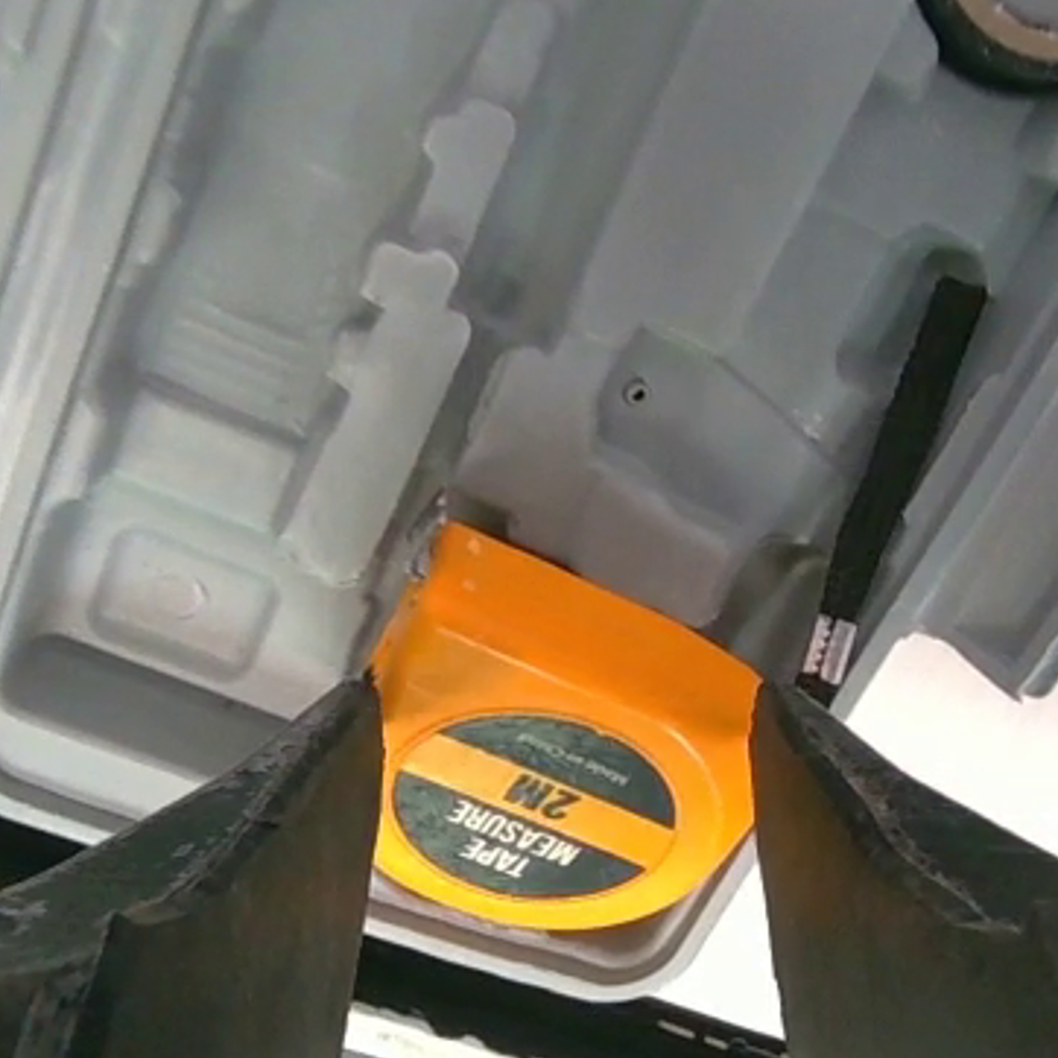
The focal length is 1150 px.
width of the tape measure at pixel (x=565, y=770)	5.7 cm.
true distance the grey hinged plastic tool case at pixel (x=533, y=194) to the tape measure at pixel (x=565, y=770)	7.8 cm.
